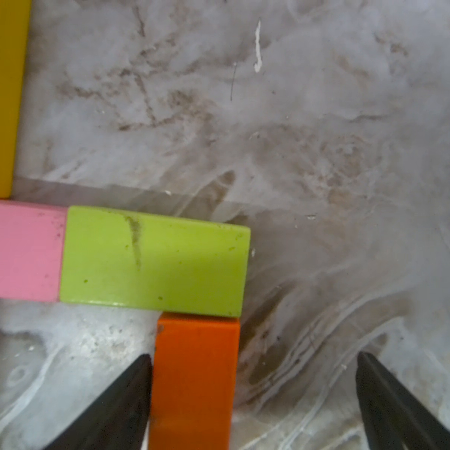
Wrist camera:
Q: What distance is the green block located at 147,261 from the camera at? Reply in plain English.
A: 0.084 m.
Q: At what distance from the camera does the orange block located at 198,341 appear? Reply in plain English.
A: Maybe 0.087 m.
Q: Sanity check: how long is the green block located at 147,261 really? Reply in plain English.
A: I'd guess 0.059 m.
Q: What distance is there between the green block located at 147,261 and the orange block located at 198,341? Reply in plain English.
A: Just about 0.031 m.
